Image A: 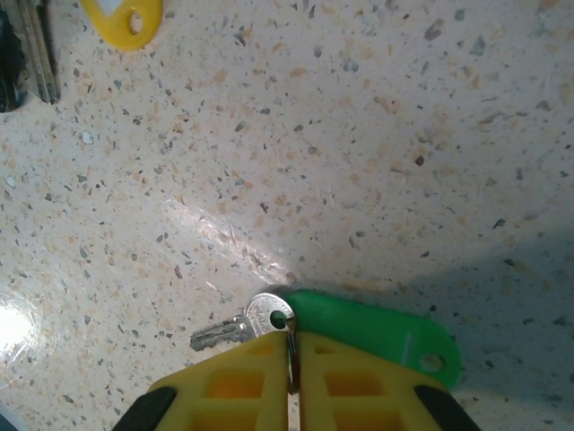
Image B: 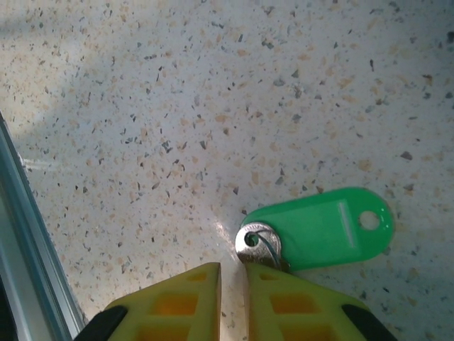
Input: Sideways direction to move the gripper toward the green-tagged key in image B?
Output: Right
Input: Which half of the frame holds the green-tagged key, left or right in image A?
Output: Right
